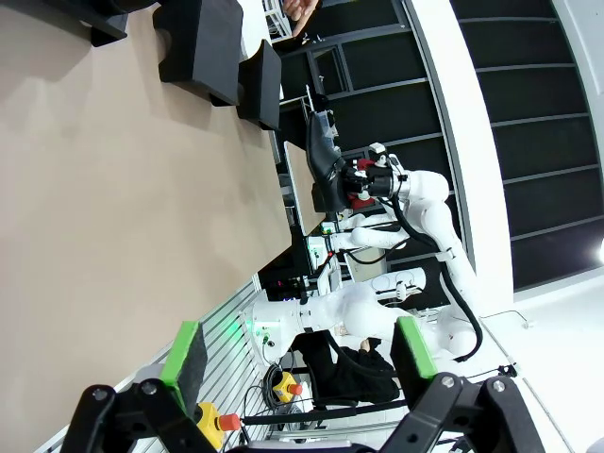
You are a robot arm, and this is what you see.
Q1. From where this photo was taken, how far away is the shoes @ (x=323, y=156) (millimeters)? Leave out the unit.
A1. 852

Q2. The stands @ (x=203, y=48) — depth (millimeters)? Leave out the unit.
A2. 527

Q3. Checking: how far is the shoes @ (x=323, y=156) from the stands @ (x=203, y=48) (millimeters)? Leave out the unit.
A3. 418

Q4. Work out how far the spot at pixel (x=540, y=378) is from the camera's viewpoint. Give it in millimeters. Leave out the unit.
A4. 2527

Q5. Camera distance of the spot at pixel (x=394, y=161) (millimeters)? Leave out the unit.
A5. 930

Q6. Which object lies further away from the lens, the spot at pixel (x=517, y=425) or the spot at pixel (x=354, y=58)?
A6. spot at pixel (x=354, y=58)

